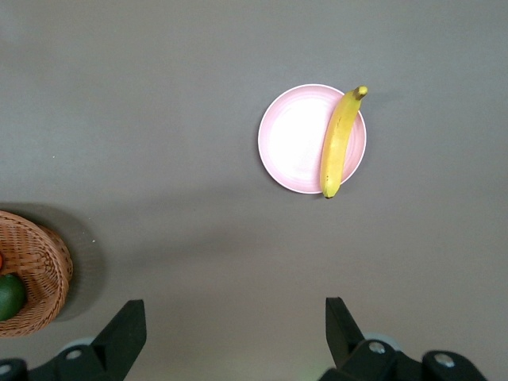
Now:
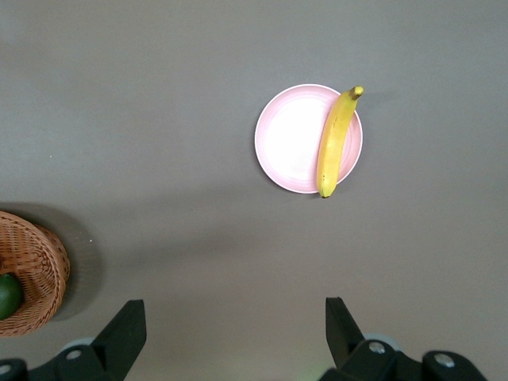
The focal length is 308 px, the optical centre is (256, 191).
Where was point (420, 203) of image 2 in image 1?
[424, 204]
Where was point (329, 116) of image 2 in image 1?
[332, 116]
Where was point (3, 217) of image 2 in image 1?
[6, 218]
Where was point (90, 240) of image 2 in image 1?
[93, 240]
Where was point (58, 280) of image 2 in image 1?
[61, 281]
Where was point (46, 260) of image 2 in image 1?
[49, 261]
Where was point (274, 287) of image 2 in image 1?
[277, 288]
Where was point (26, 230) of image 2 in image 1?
[29, 230]
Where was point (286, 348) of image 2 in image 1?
[289, 348]
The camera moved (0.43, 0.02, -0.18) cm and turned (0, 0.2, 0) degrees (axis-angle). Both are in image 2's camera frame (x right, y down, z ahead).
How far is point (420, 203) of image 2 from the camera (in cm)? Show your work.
In image 1: (424, 204)
Lens distortion: small
Without the rotation = (424, 204) rotated by (0, -0.2, 0) degrees = (423, 204)
Disparity in x = 423 - 420 = 3 px, too small to triangulate
Depth by eye ≈ 59.9 cm
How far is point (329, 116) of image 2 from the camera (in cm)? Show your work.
In image 1: (332, 116)
Lens distortion: small
Without the rotation = (332, 116) rotated by (0, -0.2, 0) degrees = (331, 116)
Disparity in x = 331 - 329 = 2 px, too small to triangulate
Depth by eye ≈ 54.4 cm
